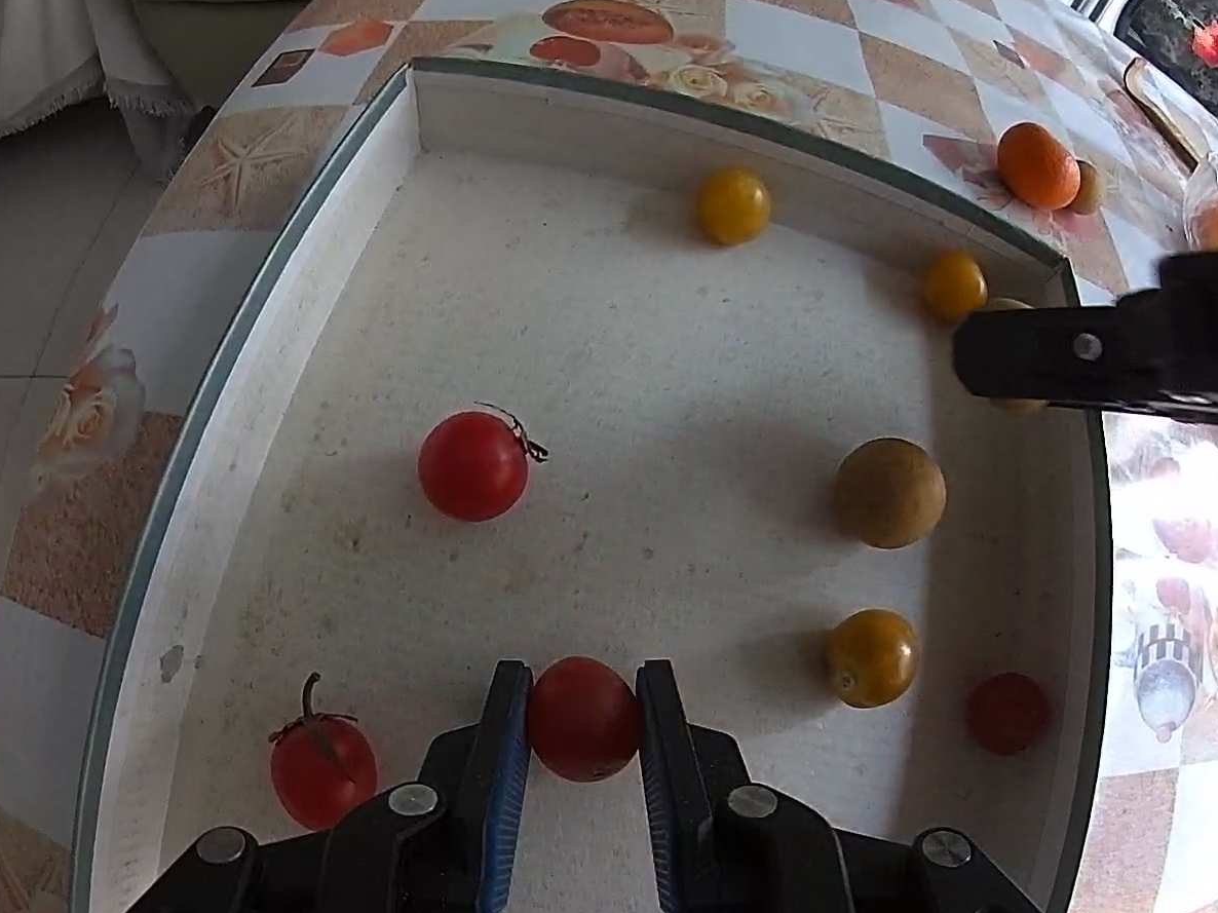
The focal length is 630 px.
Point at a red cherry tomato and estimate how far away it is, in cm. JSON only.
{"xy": [582, 722], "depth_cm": 11.2}
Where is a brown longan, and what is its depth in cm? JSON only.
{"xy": [888, 494], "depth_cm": 12.5}
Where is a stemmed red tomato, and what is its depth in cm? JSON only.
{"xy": [324, 766], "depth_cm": 10.6}
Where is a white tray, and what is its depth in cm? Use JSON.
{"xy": [334, 258], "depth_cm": 14.7}
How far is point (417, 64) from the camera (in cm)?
14.3
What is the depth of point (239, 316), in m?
0.118
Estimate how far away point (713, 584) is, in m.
0.139
